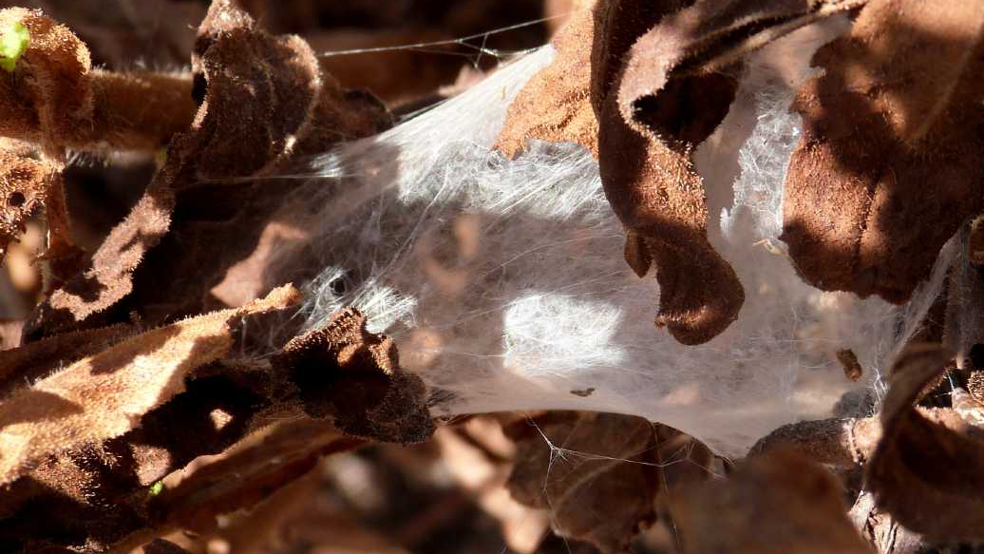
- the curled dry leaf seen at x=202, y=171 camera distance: 17.9 cm.
